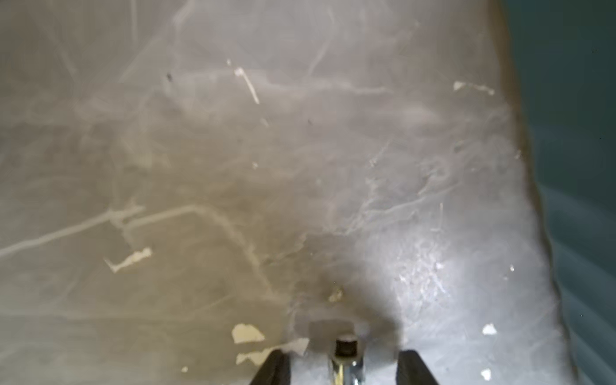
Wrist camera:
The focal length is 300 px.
Q: What is the direct line distance between the surface at column 571, row 367 and the surface at column 108, row 120?
A: about 17 centimetres
Q: depth from camera for the surface at column 370, row 353
A: about 10 centimetres
Q: What's nearer the camera in this picture, the surface at column 571, row 367 or the surface at column 63, row 60?
A: the surface at column 63, row 60
Q: Report the depth value at the surface at column 52, row 377.
A: about 10 centimetres
